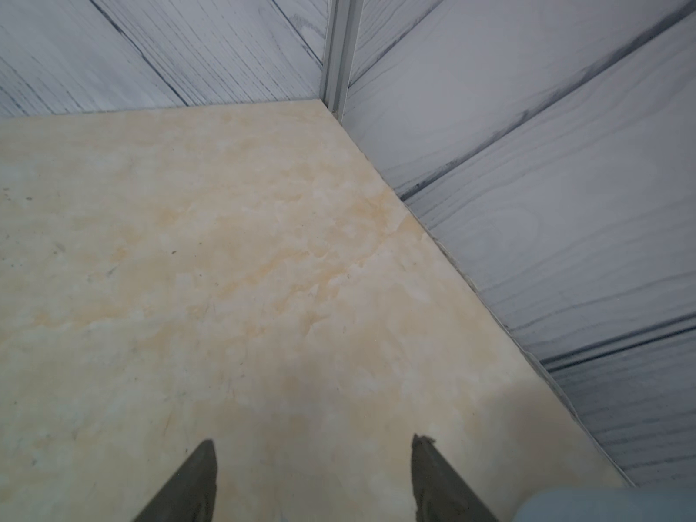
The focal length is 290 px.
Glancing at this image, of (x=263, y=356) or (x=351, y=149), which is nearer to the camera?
(x=263, y=356)

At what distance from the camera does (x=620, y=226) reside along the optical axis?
0.226 m

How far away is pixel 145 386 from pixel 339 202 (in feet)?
0.697

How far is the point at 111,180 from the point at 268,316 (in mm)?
189

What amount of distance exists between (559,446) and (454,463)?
7.6 centimetres

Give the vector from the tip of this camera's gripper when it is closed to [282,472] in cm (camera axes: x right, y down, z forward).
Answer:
(-2.5, 4.8, 5.3)

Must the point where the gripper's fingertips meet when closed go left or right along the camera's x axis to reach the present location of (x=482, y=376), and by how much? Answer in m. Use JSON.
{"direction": "right", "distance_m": 0.102}

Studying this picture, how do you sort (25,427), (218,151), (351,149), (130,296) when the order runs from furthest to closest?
(351,149) → (218,151) → (130,296) → (25,427)

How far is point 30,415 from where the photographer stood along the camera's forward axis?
13.1 centimetres

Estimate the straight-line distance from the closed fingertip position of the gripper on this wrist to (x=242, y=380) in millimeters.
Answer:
95

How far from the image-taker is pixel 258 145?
12.71 inches

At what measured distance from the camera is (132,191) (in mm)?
239

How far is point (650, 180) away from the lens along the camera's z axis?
210 mm

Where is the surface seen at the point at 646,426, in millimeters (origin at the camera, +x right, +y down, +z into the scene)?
(212, 111, 228)

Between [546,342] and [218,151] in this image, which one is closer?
[546,342]

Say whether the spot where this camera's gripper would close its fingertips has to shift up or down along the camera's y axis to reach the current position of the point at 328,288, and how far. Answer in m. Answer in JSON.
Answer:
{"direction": "up", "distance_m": 0.035}

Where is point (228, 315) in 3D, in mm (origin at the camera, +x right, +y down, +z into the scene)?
(-83, 35, 192)

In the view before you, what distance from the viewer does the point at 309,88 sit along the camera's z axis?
1.400 feet

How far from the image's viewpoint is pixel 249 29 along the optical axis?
0.349 metres

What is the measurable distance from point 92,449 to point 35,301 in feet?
0.335

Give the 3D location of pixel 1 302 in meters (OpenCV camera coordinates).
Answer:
(-0.218, 0.023, 0.159)

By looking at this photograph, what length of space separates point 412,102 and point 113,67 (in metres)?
0.331

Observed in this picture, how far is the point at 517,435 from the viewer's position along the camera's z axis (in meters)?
0.190

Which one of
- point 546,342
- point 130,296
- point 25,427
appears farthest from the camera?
point 546,342

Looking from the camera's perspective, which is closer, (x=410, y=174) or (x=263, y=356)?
(x=263, y=356)

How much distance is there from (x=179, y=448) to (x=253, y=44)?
40.4 centimetres

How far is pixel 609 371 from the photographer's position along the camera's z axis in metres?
0.243
